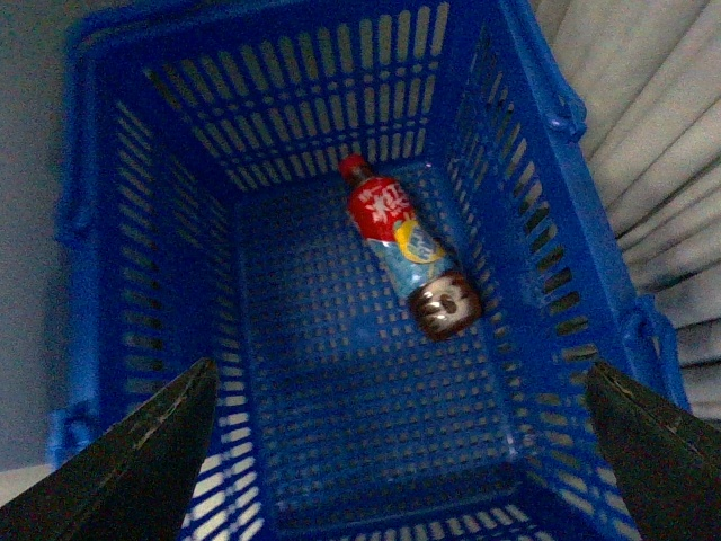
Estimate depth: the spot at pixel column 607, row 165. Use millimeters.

367

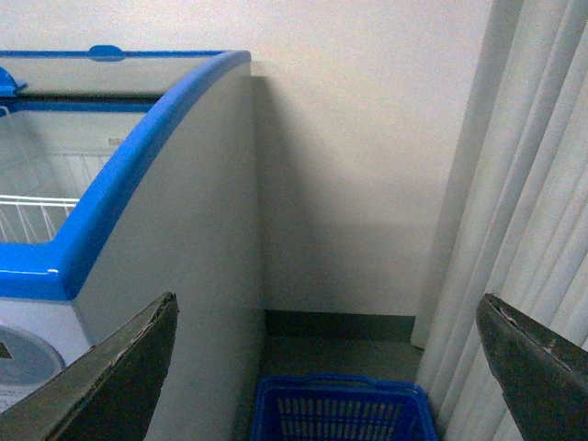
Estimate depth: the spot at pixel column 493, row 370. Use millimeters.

93

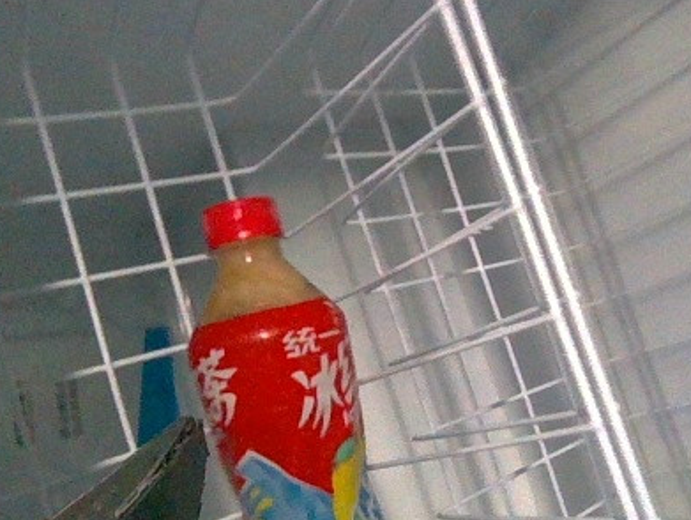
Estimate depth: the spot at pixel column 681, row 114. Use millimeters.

420

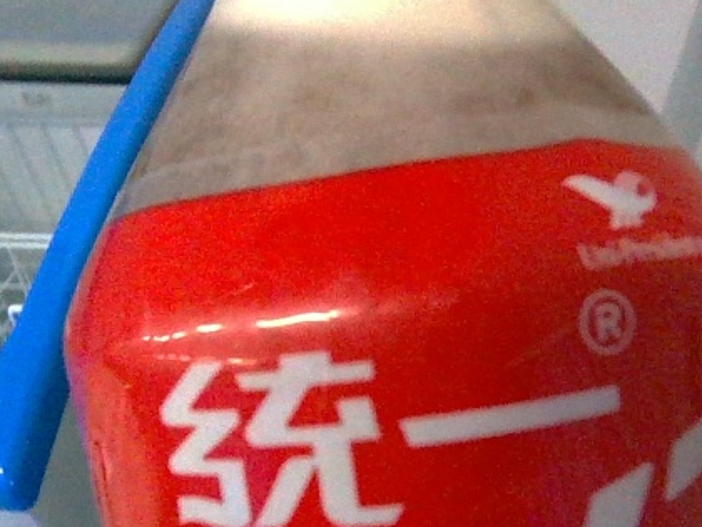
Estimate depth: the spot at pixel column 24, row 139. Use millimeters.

595

